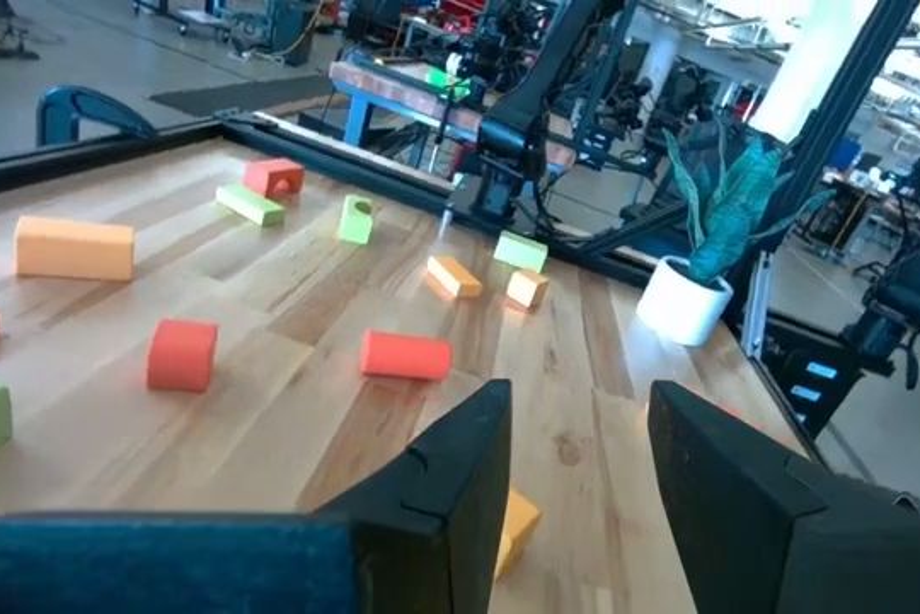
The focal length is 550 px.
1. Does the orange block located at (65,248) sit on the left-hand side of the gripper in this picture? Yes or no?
yes
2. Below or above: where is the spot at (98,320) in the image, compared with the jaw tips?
above
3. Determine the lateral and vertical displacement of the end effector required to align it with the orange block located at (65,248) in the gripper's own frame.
32.5 cm left, 2.8 cm down
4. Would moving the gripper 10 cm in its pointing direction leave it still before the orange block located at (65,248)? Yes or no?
yes
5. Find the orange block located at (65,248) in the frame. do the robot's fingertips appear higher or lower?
lower
